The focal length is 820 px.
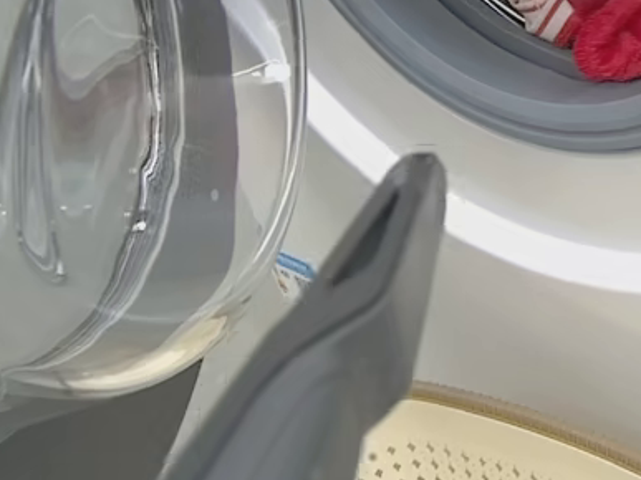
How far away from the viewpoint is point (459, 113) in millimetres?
441

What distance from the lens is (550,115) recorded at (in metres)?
0.400

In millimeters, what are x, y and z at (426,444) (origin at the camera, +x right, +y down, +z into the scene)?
(67, 127, 540)

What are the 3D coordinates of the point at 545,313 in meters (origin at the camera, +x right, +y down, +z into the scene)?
(0.128, 0.045, 0.476)

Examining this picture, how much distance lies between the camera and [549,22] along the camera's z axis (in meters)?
0.438

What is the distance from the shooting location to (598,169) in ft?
1.308

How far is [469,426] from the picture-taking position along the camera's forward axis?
0.512 metres

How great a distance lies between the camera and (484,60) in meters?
0.434

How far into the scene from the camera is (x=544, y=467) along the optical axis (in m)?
0.491

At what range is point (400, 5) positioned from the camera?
442 mm

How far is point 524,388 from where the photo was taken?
1.800 ft
